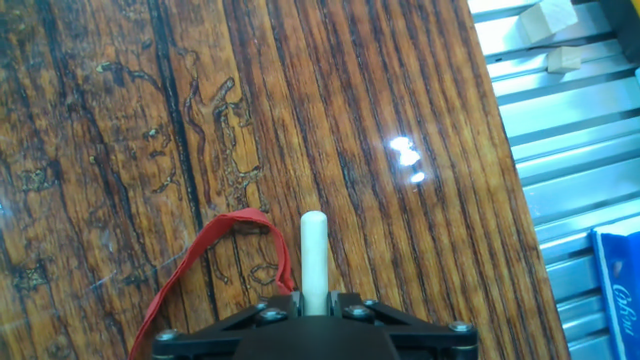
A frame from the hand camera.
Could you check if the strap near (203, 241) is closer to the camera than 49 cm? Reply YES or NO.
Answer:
YES.
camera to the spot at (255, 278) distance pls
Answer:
37.6 cm.
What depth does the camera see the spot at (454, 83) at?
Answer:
40.9 cm.
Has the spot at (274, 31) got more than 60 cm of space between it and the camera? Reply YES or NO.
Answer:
NO.
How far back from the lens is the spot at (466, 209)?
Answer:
40.9 cm.
